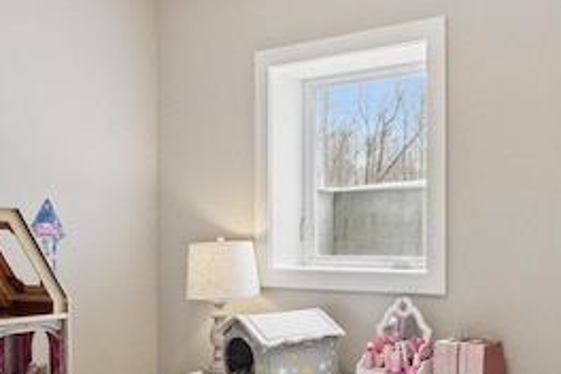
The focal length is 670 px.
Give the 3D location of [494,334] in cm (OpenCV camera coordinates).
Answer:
(84, 58, 252)

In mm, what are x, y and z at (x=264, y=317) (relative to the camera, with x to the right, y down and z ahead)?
(-57, 541, 2732)

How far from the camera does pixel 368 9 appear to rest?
2.98 metres

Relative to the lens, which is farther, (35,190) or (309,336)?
(35,190)

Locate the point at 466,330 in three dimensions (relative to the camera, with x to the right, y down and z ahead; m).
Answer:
(0.75, 0.58, 2.58)

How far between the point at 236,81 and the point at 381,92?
742mm

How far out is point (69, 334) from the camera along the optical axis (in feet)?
9.18

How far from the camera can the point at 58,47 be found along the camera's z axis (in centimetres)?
331

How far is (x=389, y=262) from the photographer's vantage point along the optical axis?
305 cm

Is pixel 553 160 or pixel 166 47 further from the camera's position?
pixel 166 47

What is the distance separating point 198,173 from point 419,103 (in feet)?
3.99

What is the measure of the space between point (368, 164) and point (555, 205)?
3.40 feet

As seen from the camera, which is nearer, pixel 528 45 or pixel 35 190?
pixel 528 45

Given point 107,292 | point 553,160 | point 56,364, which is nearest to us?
point 553,160

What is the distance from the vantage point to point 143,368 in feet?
11.8

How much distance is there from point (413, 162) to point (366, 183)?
0.27 meters

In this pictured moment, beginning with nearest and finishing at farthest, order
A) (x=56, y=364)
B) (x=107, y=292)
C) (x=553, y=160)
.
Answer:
(x=553, y=160) < (x=56, y=364) < (x=107, y=292)

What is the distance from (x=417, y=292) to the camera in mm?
2723

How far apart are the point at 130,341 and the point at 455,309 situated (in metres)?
1.77

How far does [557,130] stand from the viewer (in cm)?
241

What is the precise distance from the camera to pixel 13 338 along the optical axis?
297 cm

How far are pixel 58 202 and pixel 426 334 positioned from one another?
182 cm

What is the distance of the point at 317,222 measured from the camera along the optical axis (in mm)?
3371
